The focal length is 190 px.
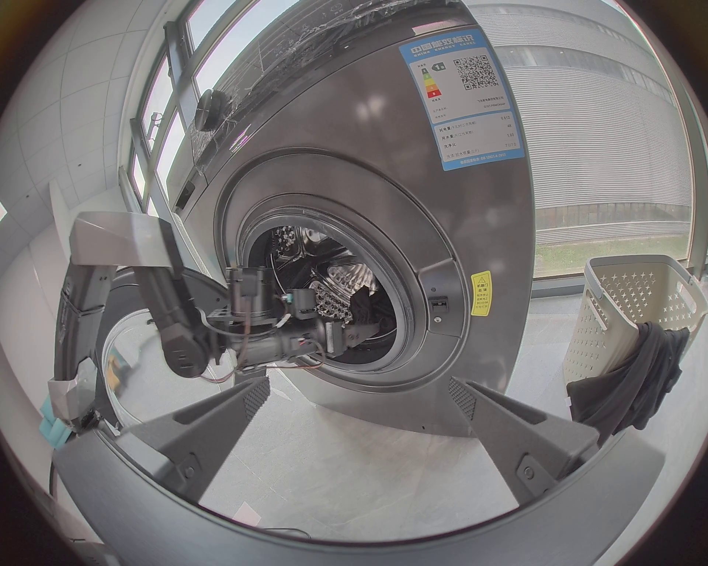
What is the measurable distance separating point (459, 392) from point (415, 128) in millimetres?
180

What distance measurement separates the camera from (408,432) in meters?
0.46

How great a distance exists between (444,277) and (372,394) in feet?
1.09

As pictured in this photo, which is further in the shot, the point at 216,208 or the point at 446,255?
the point at 216,208

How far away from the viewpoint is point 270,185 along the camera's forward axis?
0.686 ft

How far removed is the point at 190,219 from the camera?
31.9 cm

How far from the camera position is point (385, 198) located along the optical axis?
16.7cm

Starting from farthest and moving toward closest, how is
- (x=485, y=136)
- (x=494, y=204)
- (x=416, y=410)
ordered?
(x=416, y=410)
(x=494, y=204)
(x=485, y=136)

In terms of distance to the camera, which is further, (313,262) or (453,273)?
(313,262)

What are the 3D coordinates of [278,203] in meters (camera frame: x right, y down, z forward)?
(-0.096, -0.101, 0.223)

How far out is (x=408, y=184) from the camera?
0.488 feet

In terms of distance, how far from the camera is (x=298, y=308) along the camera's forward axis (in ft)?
0.78

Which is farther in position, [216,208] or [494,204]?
[216,208]

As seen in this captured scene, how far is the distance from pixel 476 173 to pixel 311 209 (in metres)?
0.17

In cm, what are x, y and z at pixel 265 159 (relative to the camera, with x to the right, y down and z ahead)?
(-10.3, -14.3, 18.5)

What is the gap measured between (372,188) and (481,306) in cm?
16.3

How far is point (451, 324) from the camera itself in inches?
8.42

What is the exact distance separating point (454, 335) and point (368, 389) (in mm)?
255

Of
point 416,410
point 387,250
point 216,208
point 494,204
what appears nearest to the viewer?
point 494,204

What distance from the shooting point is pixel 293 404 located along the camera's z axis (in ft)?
2.21

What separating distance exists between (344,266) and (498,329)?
1.669 feet

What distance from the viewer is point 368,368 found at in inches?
13.46

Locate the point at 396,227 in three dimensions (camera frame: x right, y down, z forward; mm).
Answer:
(41, -55, 181)
